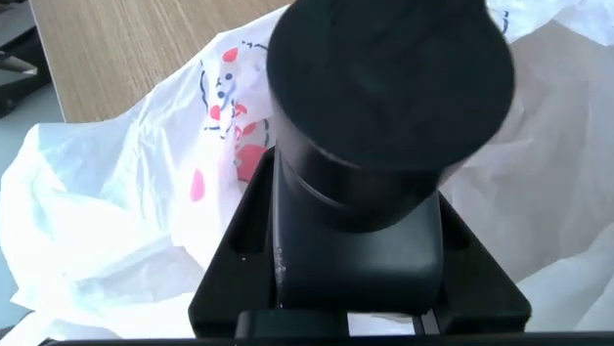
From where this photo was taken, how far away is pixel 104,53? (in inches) 10.5
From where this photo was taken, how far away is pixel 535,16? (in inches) 5.7
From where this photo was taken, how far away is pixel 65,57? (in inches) 10.6
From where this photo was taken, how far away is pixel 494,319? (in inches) 2.7
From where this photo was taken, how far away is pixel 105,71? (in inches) 10.2
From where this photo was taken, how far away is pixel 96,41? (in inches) 10.7
